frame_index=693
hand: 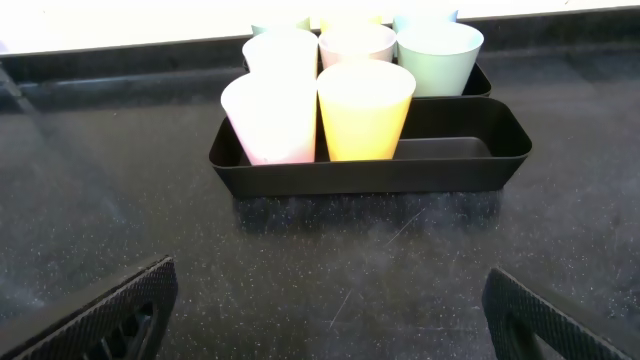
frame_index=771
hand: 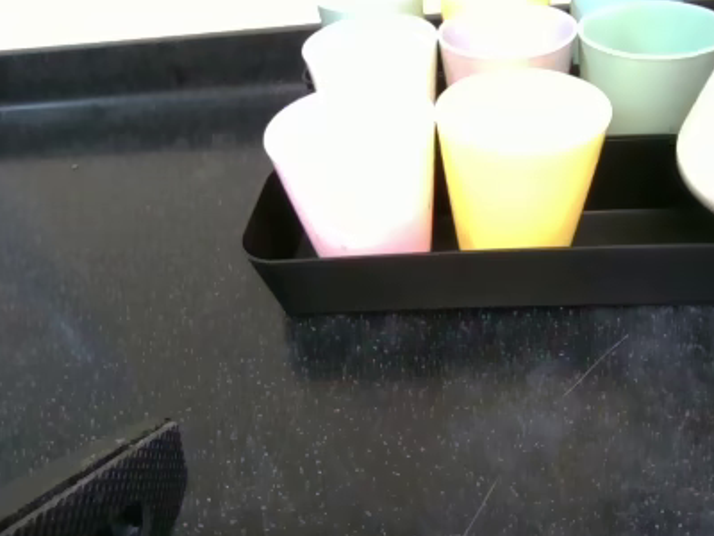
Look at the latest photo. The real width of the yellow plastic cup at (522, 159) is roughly 68 millimetres.
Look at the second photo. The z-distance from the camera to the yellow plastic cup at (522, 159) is 234 millimetres.
